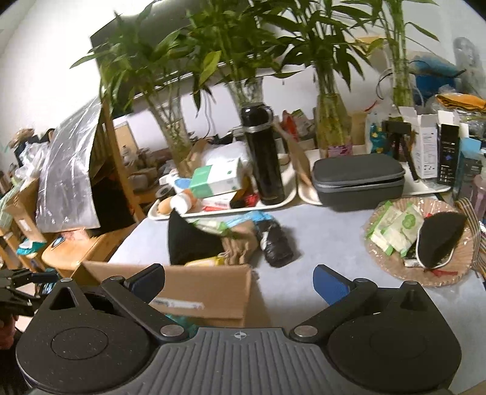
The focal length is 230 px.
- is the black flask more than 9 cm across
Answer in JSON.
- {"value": false}
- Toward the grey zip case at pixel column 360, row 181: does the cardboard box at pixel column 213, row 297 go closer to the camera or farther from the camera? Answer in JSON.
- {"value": "farther"}
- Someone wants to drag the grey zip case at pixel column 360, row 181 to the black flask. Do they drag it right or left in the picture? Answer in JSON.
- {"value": "left"}
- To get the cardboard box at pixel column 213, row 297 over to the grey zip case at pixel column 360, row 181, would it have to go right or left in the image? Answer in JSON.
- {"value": "right"}
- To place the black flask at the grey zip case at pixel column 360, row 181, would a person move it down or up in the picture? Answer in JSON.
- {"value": "down"}
